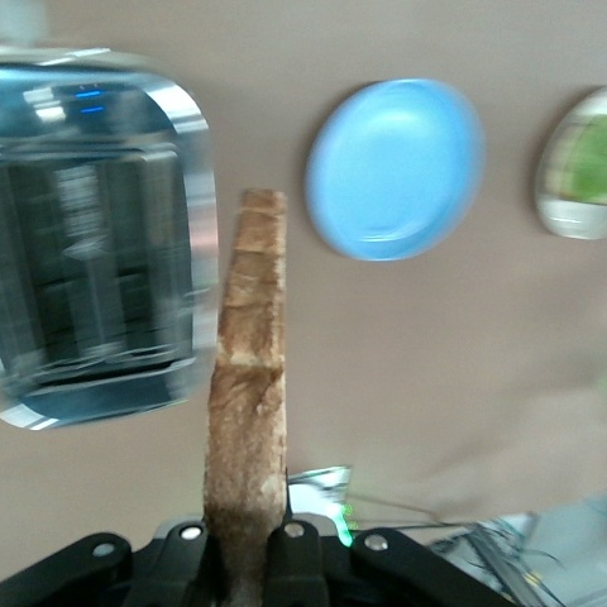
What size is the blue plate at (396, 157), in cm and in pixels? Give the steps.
Physical span: about 19.6 cm
Edges: (394, 81), (394, 258)
Apparent span = 258 - 81 = 177 px
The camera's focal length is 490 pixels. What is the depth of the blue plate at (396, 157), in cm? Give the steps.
Depth = focal length * physical span / apparent span = 490 * 19.6 / 177 = 54.3 cm
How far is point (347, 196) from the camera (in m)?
0.54
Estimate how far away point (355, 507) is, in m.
0.82
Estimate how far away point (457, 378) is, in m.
0.76
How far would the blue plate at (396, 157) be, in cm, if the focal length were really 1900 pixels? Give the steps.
Depth = focal length * physical span / apparent span = 1900 * 19.6 / 177 = 210.4 cm
